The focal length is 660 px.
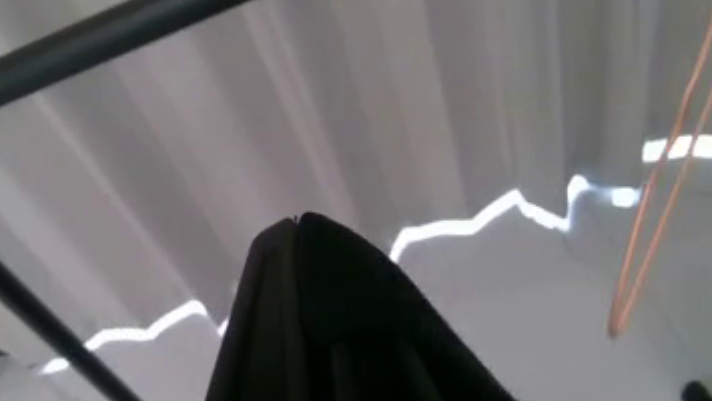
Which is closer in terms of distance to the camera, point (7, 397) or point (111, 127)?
point (111, 127)

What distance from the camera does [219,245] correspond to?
1477 mm

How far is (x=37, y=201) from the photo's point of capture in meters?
1.26

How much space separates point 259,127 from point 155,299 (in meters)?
0.57

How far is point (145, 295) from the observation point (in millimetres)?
1534

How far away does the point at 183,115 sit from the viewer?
3.954ft

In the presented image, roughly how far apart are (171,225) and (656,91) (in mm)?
1014

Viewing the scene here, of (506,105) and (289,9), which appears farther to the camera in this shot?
(506,105)

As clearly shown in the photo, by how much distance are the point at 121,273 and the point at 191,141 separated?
0.42 metres

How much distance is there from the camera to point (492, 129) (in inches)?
54.88

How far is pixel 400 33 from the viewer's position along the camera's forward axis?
1187mm

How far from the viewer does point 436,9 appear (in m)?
1.17

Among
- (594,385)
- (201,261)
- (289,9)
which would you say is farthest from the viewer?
(201,261)

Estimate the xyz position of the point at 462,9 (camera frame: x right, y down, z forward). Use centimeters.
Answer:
(17.2, -32.0, 117.9)

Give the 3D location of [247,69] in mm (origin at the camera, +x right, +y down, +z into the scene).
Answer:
(-194, -232, 1167)

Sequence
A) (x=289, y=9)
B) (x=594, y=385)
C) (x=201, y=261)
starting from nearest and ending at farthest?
(x=289, y=9)
(x=594, y=385)
(x=201, y=261)

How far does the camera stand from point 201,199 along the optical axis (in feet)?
4.49

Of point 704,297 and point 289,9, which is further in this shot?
point 704,297

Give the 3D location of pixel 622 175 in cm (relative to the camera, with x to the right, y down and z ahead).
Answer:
(57.4, -4.8, 155.4)

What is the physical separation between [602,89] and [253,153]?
0.69m

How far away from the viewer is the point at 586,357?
1345 mm

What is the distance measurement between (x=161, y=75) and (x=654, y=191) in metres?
1.08

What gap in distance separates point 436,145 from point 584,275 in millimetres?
424
